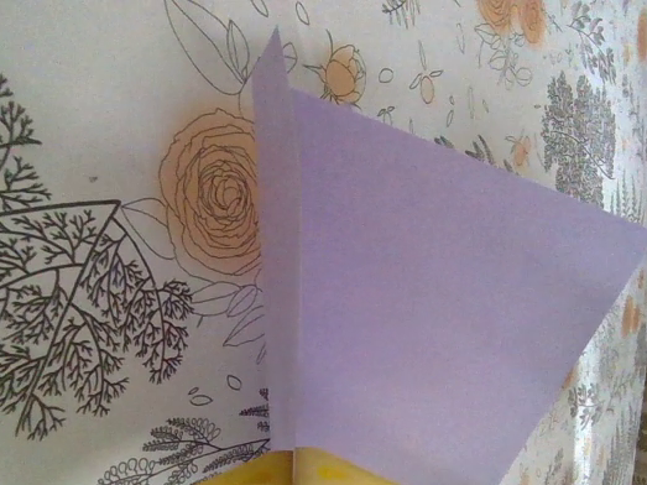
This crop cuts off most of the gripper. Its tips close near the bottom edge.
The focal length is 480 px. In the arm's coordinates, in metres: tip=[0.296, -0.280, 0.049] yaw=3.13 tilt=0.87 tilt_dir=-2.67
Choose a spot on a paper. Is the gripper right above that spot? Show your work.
Paper: pixel (439, 287)
Spot straight below the gripper: (197, 433)
Offset right in the picture ~ 0.038 m
Offset up in the picture ~ 0.034 m
Picture right, in the arm's axes = (cos(yaw), sin(yaw)) = (cos(3.13), sin(3.13)) = (-1.000, 0.012)
Picture up, in the arm's axes = (-sin(yaw), cos(yaw)) = (-0.012, -1.000)
Move = offset right * picture right + offset up * picture up = 0.038 * (-1.000, 0.012) + 0.034 * (-0.012, -1.000) = (-0.038, -0.034) m
New position = tip + move = (0.296, -0.280) + (-0.038, -0.034) = (0.258, -0.314) m
Length of the move = sqrt((-0.038)**2 + (-0.034)**2) = 0.051 m
Lined up (within 0.02 m)? 0.051 >= 0.02, so no
